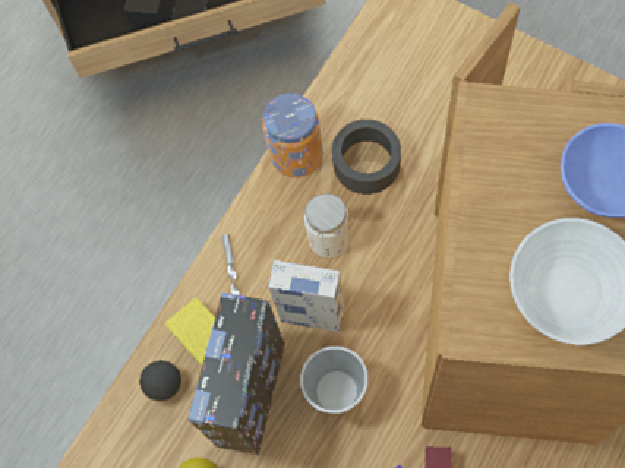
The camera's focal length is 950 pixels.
Is the separation between the point at (x=286, y=82) and the camera under 100 cm?
Nope.
Tell me the distance from the camera to the sponge at (x=192, y=328). A rough figure will do. Answer in a sentence.
The z-distance from the camera to the sponge at (x=192, y=328) is 136 cm.
So how far away from us is the point at (x=186, y=70) in this picture? A rough figure will do. Answer in a sentence.
The scene depth at the point at (x=186, y=70) is 243 cm.
Of the point at (x=586, y=433) and the point at (x=381, y=187), which is a longer way from the camera? Answer in a sentence.
Given the point at (x=586, y=433) and the point at (x=381, y=187), the farther one from the lens is the point at (x=381, y=187).
Compute the depth of the box at (x=308, y=296) in camera coordinates. A rough figure will do. Answer in a sentence.
The range from the camera to the box at (x=308, y=296) is 124 cm.
What is the distance between the camera and the jar at (x=327, y=225)? A rough figure will do. Answer in a sentence.
The distance between the lens and the jar at (x=327, y=225) is 132 cm.
is the camera less than 200 cm away from the point at (x=489, y=423)
Yep.
Is the point at (x=236, y=448) nearer than 250 cm to the camera or not?
Yep.
